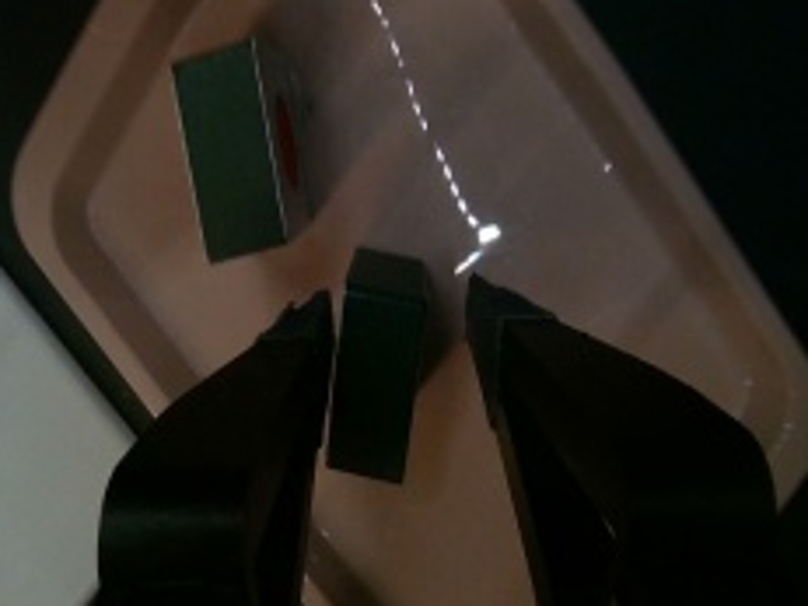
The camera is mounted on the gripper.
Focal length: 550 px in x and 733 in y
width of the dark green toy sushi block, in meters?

approximately 0.020 m

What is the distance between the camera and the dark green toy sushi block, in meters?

approximately 0.130 m

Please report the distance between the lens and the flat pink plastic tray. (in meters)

approximately 0.162 m

